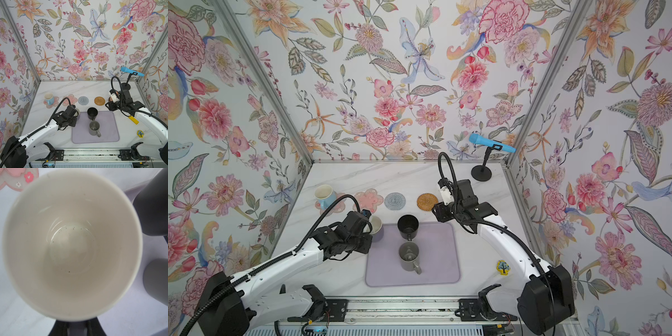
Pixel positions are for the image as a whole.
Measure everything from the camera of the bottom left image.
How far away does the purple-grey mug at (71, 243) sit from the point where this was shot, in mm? 141mm
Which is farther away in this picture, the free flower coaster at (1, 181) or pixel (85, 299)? The free flower coaster at (1, 181)
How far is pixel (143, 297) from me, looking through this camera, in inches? 7.8in
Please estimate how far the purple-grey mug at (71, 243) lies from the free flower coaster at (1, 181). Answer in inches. 6.8in
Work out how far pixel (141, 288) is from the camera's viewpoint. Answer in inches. 7.7in
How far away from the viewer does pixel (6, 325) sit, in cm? 16.1cm
